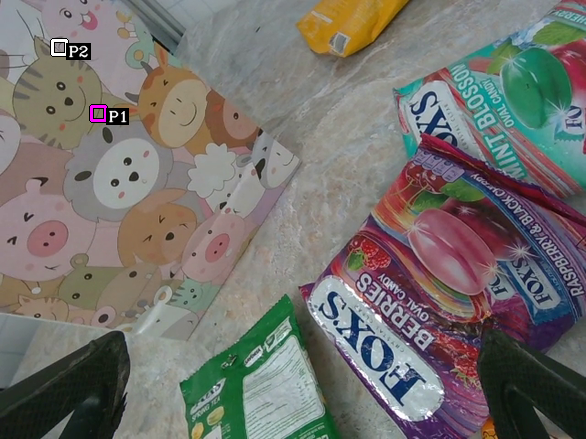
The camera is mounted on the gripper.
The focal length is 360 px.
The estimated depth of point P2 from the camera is 19.3 centimeters.
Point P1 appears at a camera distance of 21.4 centimeters.
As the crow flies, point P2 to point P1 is 3.8 centimeters.
